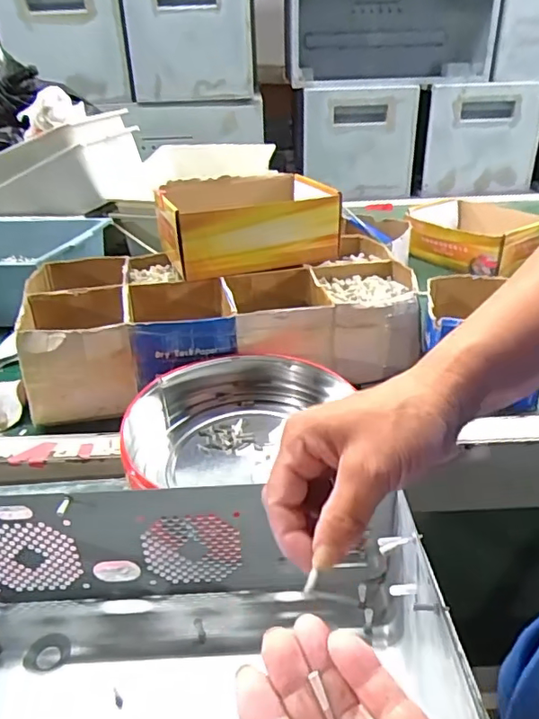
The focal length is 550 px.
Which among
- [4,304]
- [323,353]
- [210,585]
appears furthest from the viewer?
[4,304]

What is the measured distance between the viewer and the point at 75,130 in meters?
1.013

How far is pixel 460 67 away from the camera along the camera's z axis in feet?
5.118

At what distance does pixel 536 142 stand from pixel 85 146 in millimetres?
1215

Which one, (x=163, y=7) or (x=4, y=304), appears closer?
(x=4, y=304)

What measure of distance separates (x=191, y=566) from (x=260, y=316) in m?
0.301

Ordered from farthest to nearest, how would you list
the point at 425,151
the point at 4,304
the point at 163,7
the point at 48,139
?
1. the point at 425,151
2. the point at 163,7
3. the point at 48,139
4. the point at 4,304

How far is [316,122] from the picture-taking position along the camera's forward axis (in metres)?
1.503

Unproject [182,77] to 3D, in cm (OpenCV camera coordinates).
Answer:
(-23.0, -74.6, 145.4)

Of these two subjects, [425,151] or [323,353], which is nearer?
[323,353]

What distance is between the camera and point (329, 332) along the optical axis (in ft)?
2.201

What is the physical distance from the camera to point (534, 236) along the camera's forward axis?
1.023 m

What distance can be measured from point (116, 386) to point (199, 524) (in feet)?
0.922

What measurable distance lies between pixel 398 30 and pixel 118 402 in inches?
61.32

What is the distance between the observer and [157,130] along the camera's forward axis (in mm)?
1457

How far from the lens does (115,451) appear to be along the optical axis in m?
0.603

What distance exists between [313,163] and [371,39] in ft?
1.500

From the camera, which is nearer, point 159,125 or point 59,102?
point 59,102

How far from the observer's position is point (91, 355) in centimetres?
61.8

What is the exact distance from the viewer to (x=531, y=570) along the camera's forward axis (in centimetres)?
124.6

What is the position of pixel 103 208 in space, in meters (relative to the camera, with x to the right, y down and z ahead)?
(-0.328, -0.297, 1.085)

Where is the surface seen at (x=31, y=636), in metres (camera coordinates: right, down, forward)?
(-0.181, 0.211, 0.418)

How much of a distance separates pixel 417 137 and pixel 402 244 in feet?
2.427
